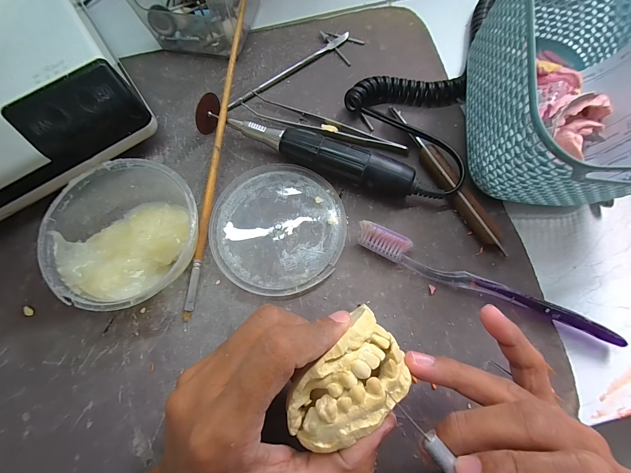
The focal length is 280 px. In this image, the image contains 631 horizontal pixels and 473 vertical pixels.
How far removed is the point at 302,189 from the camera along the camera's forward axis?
22.9cm

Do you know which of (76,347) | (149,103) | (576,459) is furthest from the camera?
(149,103)

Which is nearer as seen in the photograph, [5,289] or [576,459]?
[576,459]

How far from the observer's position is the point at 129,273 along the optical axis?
193mm

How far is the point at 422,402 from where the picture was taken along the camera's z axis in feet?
0.62

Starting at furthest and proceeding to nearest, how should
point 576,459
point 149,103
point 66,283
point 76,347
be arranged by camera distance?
point 149,103, point 76,347, point 66,283, point 576,459

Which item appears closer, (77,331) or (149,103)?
(77,331)

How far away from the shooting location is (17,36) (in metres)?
0.20

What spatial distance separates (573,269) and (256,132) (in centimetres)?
26.8

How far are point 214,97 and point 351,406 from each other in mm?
242

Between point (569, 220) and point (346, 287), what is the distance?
0.609 feet

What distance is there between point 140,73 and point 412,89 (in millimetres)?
252

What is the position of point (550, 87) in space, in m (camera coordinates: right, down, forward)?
(0.180, -0.114, 0.216)

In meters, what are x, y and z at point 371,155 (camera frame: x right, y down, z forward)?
(0.042, -0.060, 0.210)

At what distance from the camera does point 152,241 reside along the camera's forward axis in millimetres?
200

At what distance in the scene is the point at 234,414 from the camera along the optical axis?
0.11 metres

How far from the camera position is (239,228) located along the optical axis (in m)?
0.22

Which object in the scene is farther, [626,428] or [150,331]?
[626,428]

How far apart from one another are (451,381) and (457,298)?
0.08m

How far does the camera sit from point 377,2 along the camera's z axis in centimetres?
29.0

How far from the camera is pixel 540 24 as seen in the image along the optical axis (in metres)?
0.23

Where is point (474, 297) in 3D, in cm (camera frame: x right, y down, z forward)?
(11.7, 4.5, 20.7)

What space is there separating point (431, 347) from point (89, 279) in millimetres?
237
